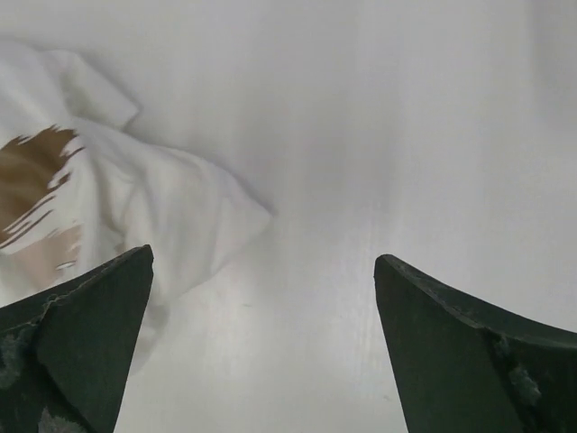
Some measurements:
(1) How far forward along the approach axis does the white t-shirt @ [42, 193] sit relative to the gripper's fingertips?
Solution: 3.0 in
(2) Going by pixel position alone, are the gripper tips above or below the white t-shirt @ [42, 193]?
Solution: below
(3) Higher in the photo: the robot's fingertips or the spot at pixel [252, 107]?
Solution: the spot at pixel [252, 107]
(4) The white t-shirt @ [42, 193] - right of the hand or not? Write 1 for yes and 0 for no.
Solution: 0
